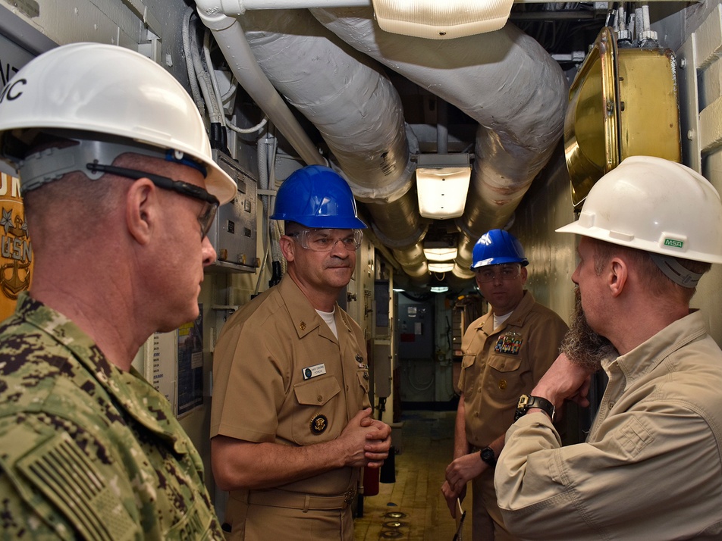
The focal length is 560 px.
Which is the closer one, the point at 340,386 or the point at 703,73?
the point at 703,73

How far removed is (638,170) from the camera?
144 centimetres

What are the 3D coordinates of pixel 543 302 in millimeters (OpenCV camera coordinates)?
(1297, 229, 4001)

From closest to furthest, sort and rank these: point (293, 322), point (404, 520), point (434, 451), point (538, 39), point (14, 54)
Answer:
point (14, 54)
point (293, 322)
point (538, 39)
point (404, 520)
point (434, 451)

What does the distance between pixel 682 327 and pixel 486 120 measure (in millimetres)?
1257

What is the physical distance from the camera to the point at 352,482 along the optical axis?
2.05 metres

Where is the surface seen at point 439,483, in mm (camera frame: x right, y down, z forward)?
(905, 2465, 6474)

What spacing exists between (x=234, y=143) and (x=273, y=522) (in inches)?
61.7

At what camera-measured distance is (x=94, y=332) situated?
2.60ft

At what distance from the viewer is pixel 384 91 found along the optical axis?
91.6 inches

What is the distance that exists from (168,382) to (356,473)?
0.76 meters

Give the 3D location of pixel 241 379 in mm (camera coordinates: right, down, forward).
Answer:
(-391, 356, 1824)

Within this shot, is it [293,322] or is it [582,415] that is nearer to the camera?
[293,322]

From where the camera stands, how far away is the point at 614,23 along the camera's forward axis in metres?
1.99

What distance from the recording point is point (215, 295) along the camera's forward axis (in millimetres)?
2431

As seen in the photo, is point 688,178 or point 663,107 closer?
point 688,178

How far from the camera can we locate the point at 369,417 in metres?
2.04

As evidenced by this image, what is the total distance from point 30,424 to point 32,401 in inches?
1.2

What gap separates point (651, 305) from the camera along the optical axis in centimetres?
142

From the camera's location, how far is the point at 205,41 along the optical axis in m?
2.10

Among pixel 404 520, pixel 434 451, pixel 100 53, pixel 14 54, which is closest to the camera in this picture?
pixel 100 53

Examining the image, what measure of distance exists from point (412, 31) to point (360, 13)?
0.76 ft

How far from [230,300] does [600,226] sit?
5.42 feet
